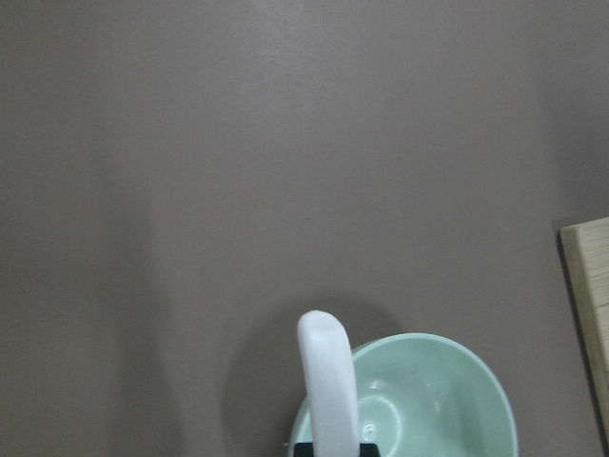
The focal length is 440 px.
Determine the distance from the surface at (254,101) to the surface at (350,340). A rough figure will do.
=> ~0.17 metres
Nearer to camera: the surface at (567,178), or the surface at (346,51)?
=> the surface at (346,51)
How far off is the surface at (350,340) from whoever took this picture? A rough figure will do.
=> ~0.29 metres
